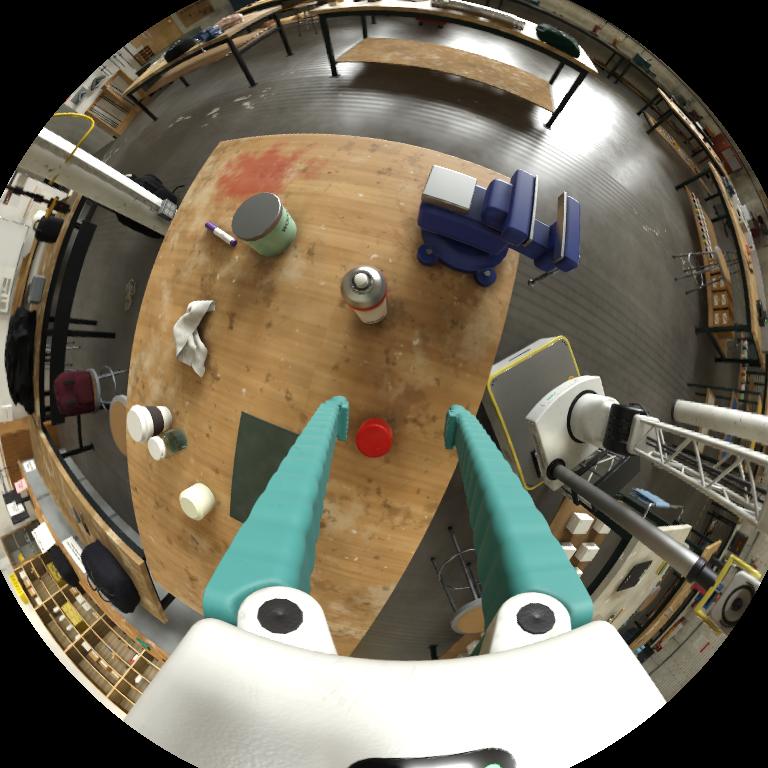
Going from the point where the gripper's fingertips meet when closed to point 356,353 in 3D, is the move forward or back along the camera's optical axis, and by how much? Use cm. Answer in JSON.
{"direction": "forward", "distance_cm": 18.2}

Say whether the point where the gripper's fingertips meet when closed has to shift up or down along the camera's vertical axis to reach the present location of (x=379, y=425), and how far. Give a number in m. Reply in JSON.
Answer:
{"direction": "down", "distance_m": 0.028}

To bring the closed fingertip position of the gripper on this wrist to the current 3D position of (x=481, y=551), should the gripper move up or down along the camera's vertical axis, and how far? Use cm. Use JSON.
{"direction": "down", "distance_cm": 2.5}

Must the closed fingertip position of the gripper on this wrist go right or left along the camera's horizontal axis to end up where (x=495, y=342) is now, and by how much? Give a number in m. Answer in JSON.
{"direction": "right", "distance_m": 0.205}

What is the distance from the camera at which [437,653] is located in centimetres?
155.7

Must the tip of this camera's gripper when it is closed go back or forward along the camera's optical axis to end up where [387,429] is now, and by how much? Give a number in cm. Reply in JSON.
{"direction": "forward", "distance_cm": 14.6}

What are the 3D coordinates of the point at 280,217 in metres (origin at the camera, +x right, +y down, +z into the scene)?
(-0.190, -0.305, 0.376)

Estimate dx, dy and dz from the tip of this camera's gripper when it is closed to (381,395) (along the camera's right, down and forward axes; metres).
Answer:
(-0.020, -0.022, 0.187)

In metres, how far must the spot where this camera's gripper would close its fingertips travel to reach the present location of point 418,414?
0.195

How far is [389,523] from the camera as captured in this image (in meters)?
0.509

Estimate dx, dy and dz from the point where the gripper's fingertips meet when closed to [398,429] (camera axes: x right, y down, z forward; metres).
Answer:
(0.013, 0.044, 0.191)

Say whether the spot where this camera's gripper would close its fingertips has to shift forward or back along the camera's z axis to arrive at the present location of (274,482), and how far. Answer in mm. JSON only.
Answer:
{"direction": "back", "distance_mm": 203}

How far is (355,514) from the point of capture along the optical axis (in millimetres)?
509

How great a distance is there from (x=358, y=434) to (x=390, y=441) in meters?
0.057

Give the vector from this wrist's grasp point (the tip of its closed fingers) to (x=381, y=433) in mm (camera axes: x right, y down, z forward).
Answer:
(-20, 42, 140)

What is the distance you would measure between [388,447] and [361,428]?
5.8 cm

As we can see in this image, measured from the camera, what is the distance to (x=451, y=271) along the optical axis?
46.3 cm

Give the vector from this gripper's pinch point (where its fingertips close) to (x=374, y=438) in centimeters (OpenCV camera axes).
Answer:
(-3.2, 5.1, 14.1)

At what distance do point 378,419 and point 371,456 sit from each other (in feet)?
0.236

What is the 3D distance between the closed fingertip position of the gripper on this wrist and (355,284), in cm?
18.0
